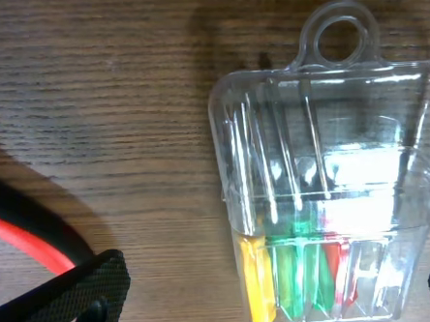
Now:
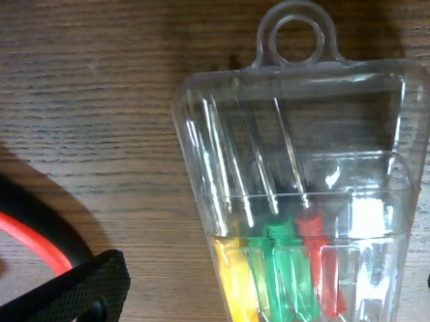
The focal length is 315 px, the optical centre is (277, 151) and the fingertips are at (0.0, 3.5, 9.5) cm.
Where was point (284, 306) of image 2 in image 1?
[303, 298]
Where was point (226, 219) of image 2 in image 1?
[254, 219]
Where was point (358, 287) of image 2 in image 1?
[378, 277]
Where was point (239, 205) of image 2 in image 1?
[266, 204]
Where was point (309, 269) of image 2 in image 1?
[329, 263]
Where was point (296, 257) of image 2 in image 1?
[318, 253]
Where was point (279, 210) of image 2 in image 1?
[303, 208]
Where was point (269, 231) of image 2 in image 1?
[293, 228]
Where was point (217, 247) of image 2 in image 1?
[243, 245]
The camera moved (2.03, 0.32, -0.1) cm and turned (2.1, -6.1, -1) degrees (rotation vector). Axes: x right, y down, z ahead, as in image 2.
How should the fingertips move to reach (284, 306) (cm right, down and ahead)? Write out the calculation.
In image 1: (303, 298)
Lens distortion: small
With the camera's turn undone = (303, 298) rotated by (-2.1, 6.1, 1) degrees = (335, 315)
Disparity in x = 335 - 284 = 51 px
Pixels from centre = 335 - 277 = 58 px
Depth = (focal length × move right - pixels from centre × move ahead) / disparity = (315 × 2.03 - 58 × (-0.1)) / 51 = (639.45 - (-5.8)) / 51 = 645.25 / 51 = 12.7 cm
Right of the camera = (x - centre x) × depth / focal length = (284 - 277) × 12.7 / 315 = 0.3 cm
Down from the camera = (y - centre y) × depth / focal length = (306 - 151) × 12.7 / 315 = 6.2 cm
From the fingertips = (right, down, depth) - fingertips = (0.3, 6.2, 12.7) - (0.0, 3.5, 9.5) = (0.3, 2.7, 3.2) cm
Would the fingertips close on that exact spot? no
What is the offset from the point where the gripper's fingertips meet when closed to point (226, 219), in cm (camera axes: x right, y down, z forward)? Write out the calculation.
In image 1: (254, 219)
Lens distortion: small
With the camera's turn undone = (254, 219) rotated by (-2.1, 6.1, 1) degrees = (286, 231)
Disparity in x = 286 - 226 = 60 px
Pixels from centre = 286 - 277 = 9 px
Depth = (focal length × move right - pixels from centre × move ahead) / disparity = (315 × 2.03 - 9 × (-0.1)) / 60 = (639.45 - (-0.9)) / 60 = 640.35 / 60 = 10.7 cm
Right of the camera = (x - centre x) × depth / focal length = (226 - 277) × 10.7 / 315 = -1.7 cm
Down from the camera = (y - centre y) × depth / focal length = (219 - 151) × 10.7 / 315 = 2.3 cm
From the fingertips = (right, down, depth) - fingertips = (-1.7, 2.3, 10.7) - (0.0, 3.5, 9.5) = (-1.7, -1.2, 1.2) cm
Would the fingertips close on that exact spot? no
